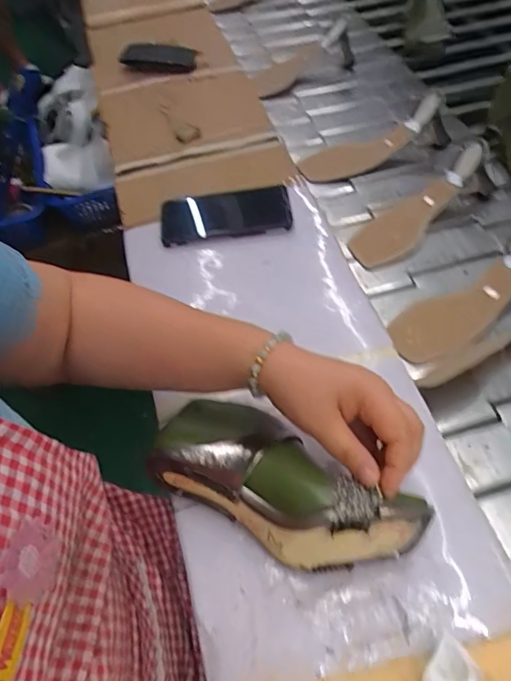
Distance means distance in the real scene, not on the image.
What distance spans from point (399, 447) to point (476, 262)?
37.9cm

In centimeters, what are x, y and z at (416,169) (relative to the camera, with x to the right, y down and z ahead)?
(24.3, -25.9, 74.9)

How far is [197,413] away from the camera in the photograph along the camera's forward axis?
449 millimetres

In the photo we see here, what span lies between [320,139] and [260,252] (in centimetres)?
32.2

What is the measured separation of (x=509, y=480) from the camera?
472mm

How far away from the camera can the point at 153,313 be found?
40.5 cm

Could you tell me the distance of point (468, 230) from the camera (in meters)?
0.675

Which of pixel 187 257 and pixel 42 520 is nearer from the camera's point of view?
pixel 42 520

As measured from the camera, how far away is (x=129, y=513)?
51.9 centimetres

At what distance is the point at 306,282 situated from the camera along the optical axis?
1.942ft

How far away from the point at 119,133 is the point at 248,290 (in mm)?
366

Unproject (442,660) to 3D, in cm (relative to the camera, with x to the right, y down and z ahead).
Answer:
(12.3, 21.0, 32.6)

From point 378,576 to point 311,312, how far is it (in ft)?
1.001

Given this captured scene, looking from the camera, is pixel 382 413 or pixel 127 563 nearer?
pixel 382 413

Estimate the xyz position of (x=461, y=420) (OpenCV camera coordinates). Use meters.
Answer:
(0.210, 0.082, 0.506)

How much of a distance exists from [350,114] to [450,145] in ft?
0.608

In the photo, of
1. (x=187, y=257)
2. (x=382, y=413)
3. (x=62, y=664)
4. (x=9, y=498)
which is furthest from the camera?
(x=187, y=257)

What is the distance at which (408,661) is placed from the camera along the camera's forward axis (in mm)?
343

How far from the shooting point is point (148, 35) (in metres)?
0.923

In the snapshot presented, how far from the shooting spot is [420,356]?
21.87 inches

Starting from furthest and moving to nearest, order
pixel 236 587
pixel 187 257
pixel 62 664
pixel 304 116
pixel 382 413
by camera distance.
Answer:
pixel 304 116 > pixel 187 257 > pixel 236 587 > pixel 382 413 > pixel 62 664

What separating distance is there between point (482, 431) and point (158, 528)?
1.136 ft
